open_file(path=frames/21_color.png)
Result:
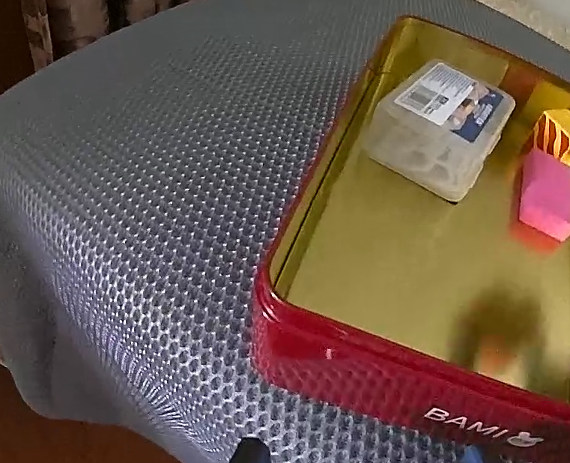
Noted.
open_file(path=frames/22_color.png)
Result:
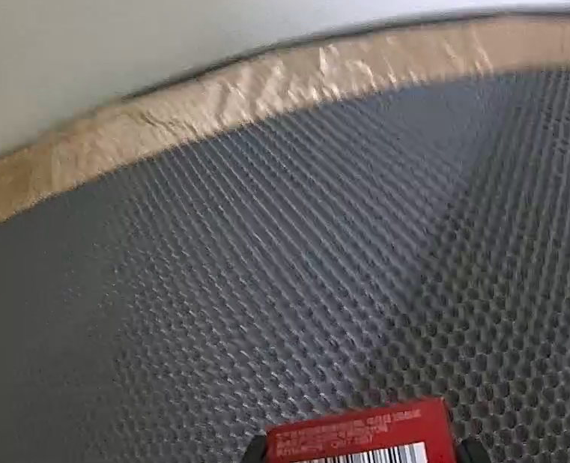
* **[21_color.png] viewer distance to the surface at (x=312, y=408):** 17 centimeters
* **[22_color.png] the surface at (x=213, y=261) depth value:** 22 centimeters
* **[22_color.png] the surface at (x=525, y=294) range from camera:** 16 centimeters
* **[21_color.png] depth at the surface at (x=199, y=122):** 27 centimeters
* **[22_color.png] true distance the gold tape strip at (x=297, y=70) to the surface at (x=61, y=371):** 22 centimeters
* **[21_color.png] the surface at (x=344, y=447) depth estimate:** 16 centimeters
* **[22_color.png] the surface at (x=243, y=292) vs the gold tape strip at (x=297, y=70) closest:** the surface at (x=243, y=292)
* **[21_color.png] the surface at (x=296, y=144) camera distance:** 26 centimeters
